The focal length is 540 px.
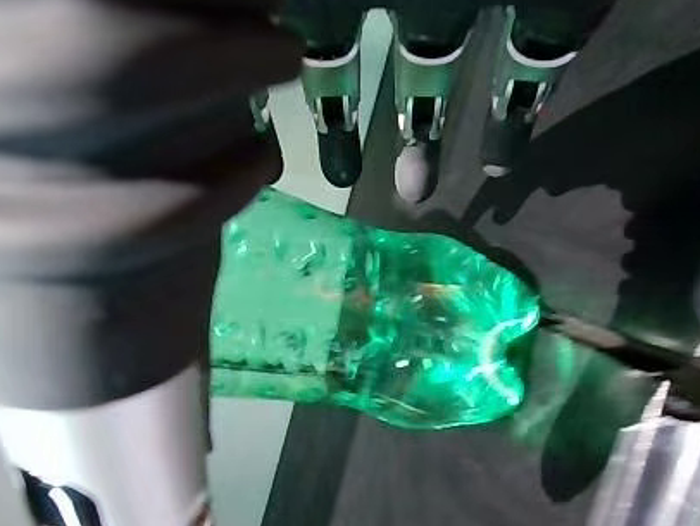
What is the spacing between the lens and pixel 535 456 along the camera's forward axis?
16.6cm

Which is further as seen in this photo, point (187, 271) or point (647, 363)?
point (647, 363)

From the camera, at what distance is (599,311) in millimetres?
157

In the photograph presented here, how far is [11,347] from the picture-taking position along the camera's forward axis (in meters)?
0.055

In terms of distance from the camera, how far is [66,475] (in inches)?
2.52

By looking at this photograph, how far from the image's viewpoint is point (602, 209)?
162 mm

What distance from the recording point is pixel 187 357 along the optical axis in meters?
0.064

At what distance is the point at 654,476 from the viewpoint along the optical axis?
0.449 feet

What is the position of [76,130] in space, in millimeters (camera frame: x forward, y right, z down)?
(46, -23, -11)

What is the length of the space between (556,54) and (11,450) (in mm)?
123

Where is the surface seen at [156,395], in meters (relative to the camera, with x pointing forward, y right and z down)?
(0.063, -0.023, 0.016)

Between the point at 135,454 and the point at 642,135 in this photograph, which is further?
the point at 642,135

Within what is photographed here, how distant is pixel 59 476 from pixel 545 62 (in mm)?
120

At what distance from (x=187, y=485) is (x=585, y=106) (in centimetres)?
15.9

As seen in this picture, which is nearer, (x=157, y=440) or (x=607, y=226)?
(x=157, y=440)

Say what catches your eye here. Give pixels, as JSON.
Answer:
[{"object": "green bottle", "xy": [380, 323]}]

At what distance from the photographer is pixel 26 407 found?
0.059m

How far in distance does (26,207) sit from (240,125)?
0.023 metres
